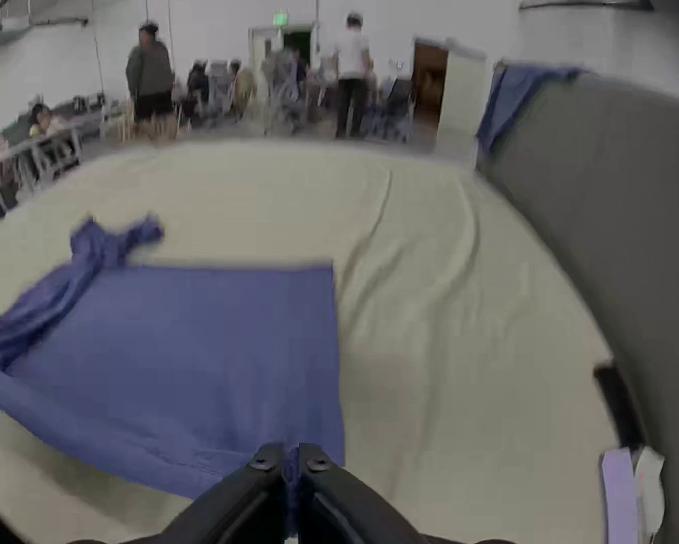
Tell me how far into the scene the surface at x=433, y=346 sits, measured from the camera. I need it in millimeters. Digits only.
364
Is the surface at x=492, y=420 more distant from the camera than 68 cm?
No
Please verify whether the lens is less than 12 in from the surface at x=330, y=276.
No
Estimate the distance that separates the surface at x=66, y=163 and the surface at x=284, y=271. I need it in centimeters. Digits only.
204.7
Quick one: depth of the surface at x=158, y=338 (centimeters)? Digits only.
30.0
